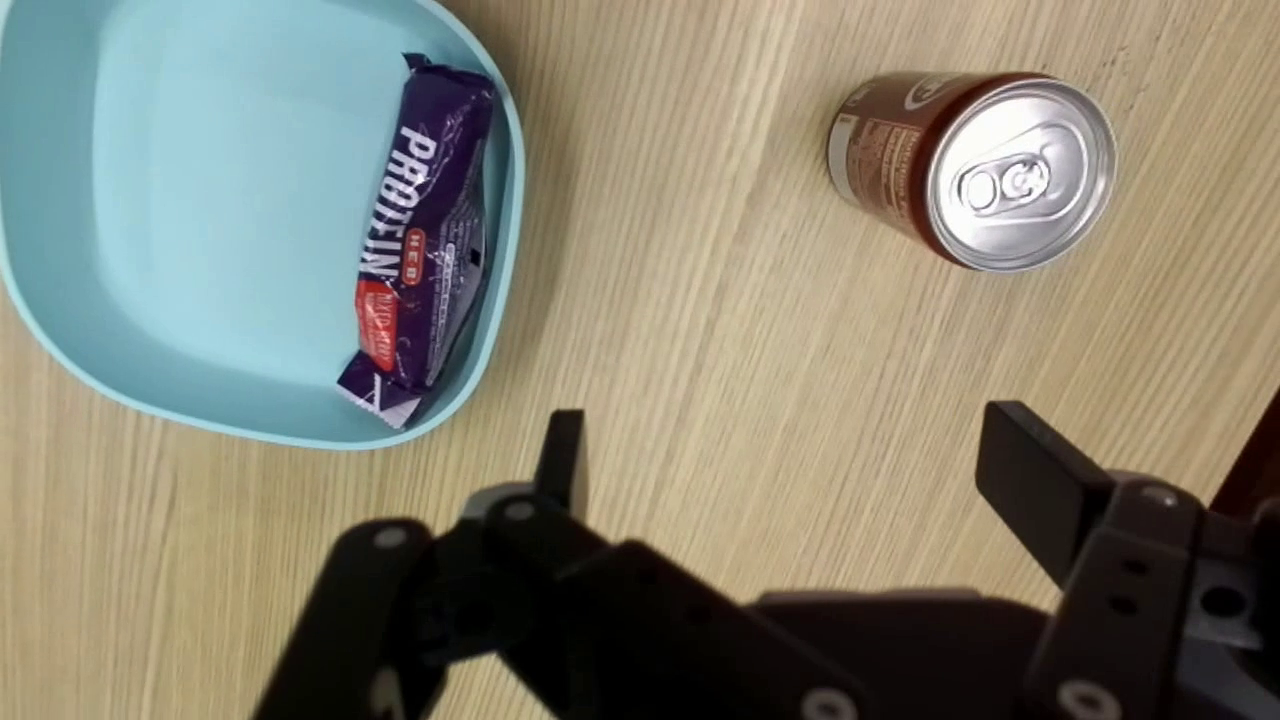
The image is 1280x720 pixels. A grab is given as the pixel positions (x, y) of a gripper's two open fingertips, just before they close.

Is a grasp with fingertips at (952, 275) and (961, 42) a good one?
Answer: Yes

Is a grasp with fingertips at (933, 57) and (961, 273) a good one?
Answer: Yes

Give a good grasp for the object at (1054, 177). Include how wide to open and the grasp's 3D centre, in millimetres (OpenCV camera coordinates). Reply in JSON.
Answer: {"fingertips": [[926, 280], [1022, 38]], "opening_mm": 78, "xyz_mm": [104, -60, 234]}

